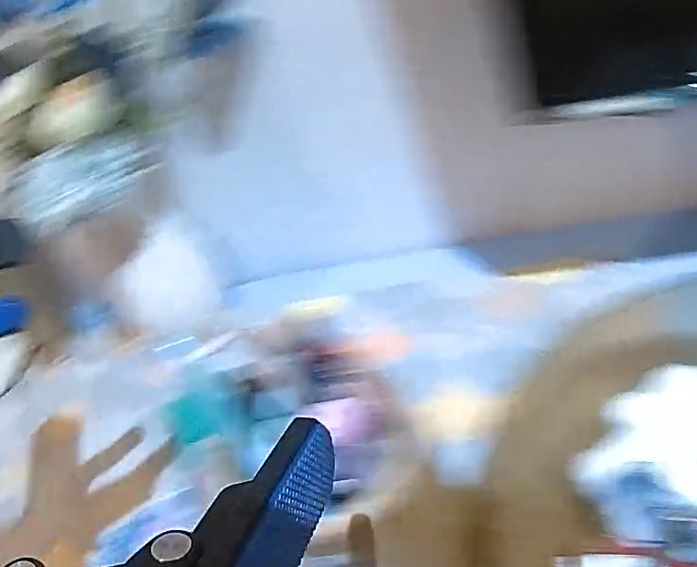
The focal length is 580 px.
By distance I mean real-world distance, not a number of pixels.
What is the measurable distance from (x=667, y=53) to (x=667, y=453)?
7.67 inches

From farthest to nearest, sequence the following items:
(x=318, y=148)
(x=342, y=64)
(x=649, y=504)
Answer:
1. (x=318, y=148)
2. (x=342, y=64)
3. (x=649, y=504)

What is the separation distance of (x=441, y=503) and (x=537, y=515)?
69 millimetres

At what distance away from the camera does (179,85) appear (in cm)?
43.8

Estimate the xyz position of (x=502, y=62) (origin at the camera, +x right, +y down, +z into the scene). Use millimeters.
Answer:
(100, -153, 371)

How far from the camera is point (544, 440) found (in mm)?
275

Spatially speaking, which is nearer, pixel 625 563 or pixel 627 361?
pixel 625 563

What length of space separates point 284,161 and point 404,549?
0.307 m

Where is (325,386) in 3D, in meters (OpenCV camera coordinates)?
(-0.018, 0.074, 0.424)

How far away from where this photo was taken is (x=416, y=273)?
1.588 ft

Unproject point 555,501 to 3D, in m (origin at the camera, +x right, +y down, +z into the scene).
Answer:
(0.099, 0.111, 0.266)

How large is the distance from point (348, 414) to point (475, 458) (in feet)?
0.327

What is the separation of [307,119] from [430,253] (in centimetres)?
15.4

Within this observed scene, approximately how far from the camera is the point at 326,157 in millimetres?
458

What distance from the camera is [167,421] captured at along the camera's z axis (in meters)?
0.469

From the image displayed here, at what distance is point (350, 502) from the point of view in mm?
341

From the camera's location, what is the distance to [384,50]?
0.385 m

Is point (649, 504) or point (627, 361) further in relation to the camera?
point (627, 361)

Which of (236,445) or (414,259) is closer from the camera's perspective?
(236,445)

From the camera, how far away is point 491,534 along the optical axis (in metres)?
0.238

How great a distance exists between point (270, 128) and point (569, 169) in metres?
0.237

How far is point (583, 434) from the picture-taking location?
0.926ft

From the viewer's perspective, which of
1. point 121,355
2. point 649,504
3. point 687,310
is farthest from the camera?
point 121,355
